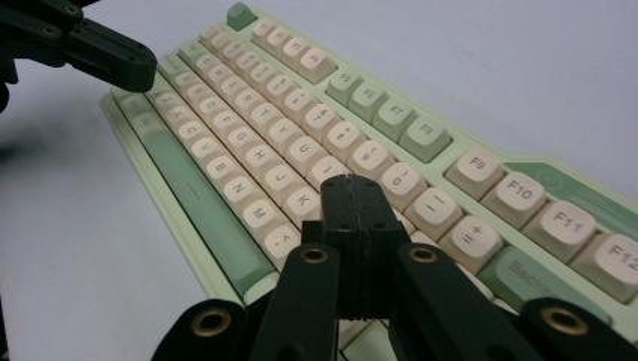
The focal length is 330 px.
Q: camera to the keyboard near (249, 142) distance pls
Give it in inches. Leave out the unit.
A: 7.0
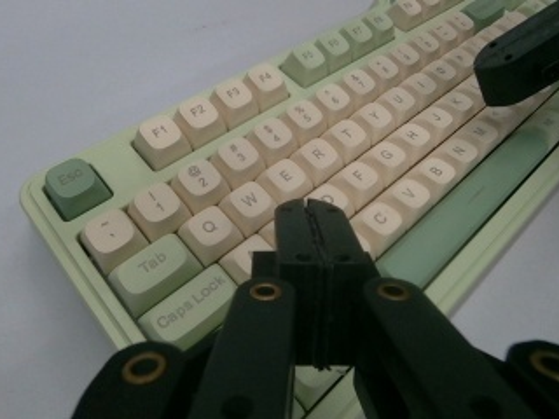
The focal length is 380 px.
Q: camera to the Esc key near (75, 185) distance pls
Give it in inches. Leave out the unit.
A: 5.3
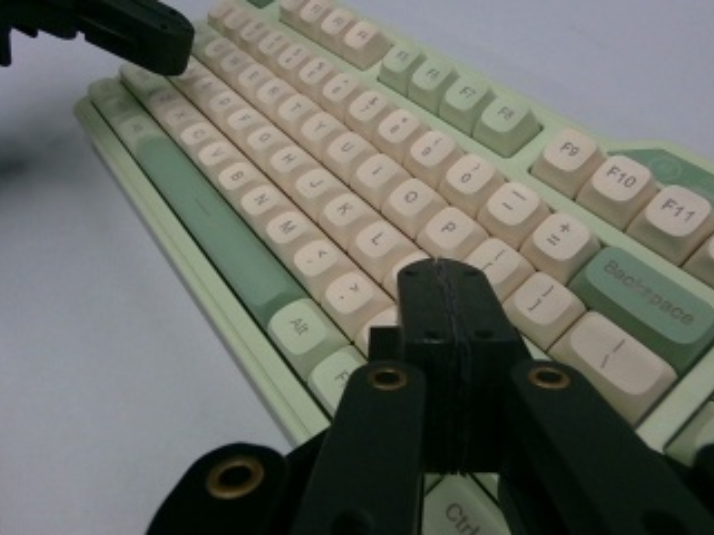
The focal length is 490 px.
Q: camera to point (703, 409) distance pls
Give it in inches. Leave out the unit.
A: 4.3
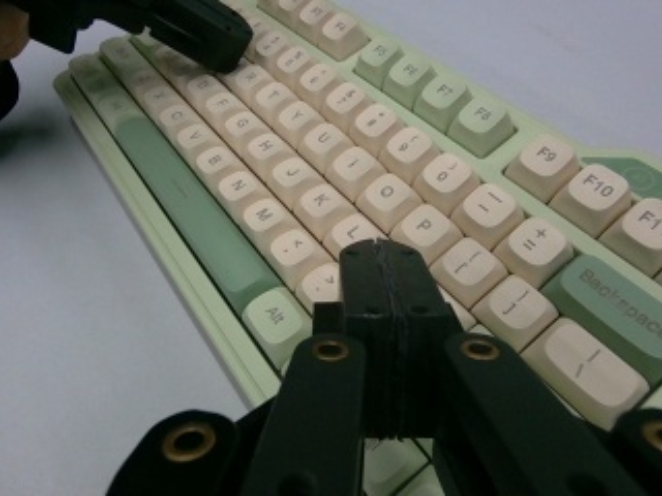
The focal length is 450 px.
Q: camera to the keys near (313, 176) distance pls
Give it in inches. Leave out the unit.
A: 6.6
